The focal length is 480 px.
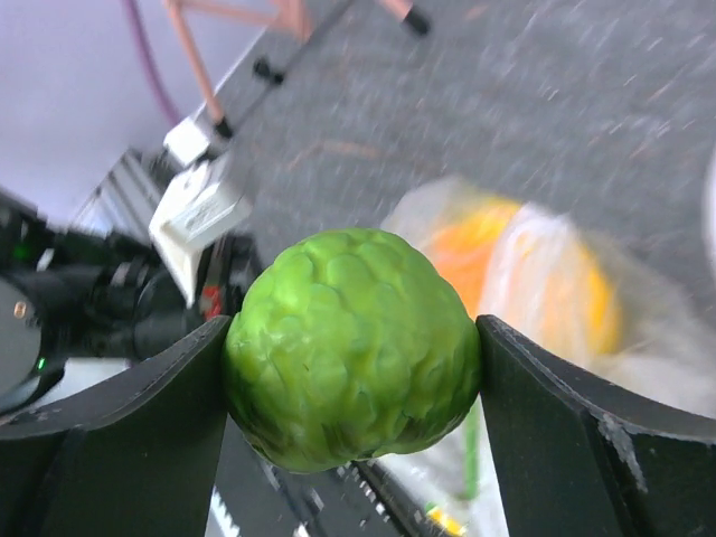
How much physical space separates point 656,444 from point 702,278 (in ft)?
0.980

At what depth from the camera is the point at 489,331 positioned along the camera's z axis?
0.426 feet

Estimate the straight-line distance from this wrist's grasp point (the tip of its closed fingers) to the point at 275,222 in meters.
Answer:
0.364

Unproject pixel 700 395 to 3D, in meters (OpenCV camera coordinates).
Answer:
(0.200, 0.074, 0.277)

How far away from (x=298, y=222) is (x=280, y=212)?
0.030 metres

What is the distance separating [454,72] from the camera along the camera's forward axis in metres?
0.449

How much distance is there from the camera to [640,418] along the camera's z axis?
0.229 ft

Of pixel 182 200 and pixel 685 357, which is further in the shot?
pixel 685 357

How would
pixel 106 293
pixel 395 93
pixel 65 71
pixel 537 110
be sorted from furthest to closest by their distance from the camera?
pixel 65 71, pixel 395 93, pixel 537 110, pixel 106 293

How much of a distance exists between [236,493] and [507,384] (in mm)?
361

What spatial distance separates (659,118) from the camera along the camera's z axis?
342 millimetres

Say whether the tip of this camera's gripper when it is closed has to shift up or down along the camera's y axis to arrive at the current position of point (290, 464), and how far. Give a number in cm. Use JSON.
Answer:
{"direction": "down", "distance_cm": 3.2}

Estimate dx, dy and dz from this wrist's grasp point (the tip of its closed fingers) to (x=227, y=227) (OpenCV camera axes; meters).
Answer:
(-0.065, -0.038, 0.092)

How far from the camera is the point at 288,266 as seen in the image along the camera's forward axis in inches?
5.29

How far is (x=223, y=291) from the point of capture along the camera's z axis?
0.263 metres

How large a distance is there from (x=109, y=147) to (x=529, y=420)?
717mm

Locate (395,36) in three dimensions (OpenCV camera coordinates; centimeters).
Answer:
(3.9, -24.3, 50.4)

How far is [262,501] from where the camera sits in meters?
0.393

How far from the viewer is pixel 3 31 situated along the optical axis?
0.532m

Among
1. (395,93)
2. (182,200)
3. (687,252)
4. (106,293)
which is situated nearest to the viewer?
(182,200)

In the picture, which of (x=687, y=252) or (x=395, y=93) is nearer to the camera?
(x=687, y=252)

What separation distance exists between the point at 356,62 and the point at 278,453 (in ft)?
1.576

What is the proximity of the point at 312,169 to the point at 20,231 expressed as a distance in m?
0.276

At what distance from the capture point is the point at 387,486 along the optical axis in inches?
13.88

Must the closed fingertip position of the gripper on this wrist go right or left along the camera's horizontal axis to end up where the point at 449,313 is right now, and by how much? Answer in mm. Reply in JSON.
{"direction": "right", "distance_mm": 25}

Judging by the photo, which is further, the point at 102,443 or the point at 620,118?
the point at 620,118

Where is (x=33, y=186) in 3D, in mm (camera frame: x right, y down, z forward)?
(-436, -111, 647)
